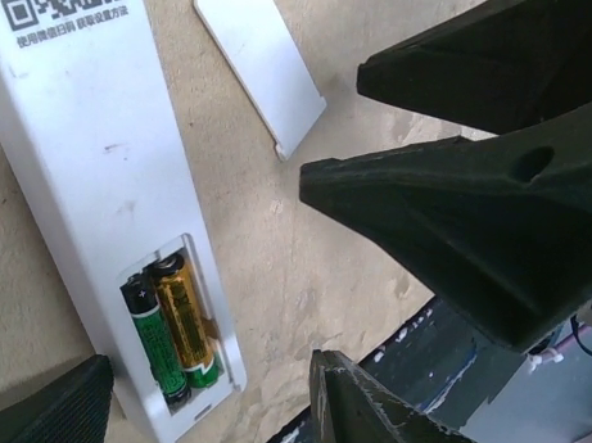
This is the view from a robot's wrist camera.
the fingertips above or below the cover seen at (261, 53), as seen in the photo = below
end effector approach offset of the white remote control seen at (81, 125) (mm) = 17
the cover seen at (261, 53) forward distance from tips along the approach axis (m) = 0.081
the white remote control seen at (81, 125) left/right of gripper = left
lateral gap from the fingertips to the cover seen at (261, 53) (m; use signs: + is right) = +0.012
